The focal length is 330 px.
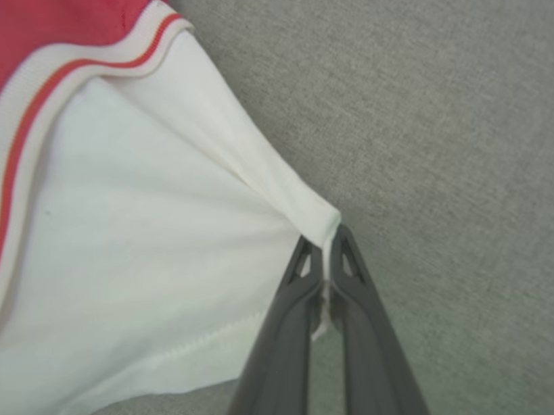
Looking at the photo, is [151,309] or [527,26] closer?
[151,309]

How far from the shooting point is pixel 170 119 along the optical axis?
136 millimetres

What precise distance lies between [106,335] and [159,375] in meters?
0.024

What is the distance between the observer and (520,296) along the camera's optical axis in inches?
4.79

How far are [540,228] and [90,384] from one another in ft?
0.617

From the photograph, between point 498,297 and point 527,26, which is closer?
point 498,297

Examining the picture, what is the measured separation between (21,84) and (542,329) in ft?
0.757

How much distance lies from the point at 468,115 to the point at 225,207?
111 mm

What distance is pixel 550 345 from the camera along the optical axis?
0.386 feet

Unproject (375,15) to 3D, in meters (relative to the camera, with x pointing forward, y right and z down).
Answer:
(0.148, 0.045, -0.089)

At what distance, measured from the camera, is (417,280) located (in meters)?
0.125

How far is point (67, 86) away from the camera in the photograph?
0.137 meters

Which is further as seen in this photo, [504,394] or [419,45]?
[419,45]

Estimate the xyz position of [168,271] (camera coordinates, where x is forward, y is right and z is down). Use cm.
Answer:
(12.5, -3.9, 2.3)

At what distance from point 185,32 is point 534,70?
0.158 m

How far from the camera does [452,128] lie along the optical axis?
13.5 cm

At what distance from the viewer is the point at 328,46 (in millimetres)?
145

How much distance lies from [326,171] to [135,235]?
7.6 centimetres

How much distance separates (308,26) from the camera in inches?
5.79

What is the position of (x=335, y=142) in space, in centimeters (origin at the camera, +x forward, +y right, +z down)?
(13.6, 2.4, -2.7)

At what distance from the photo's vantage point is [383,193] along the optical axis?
0.432 feet
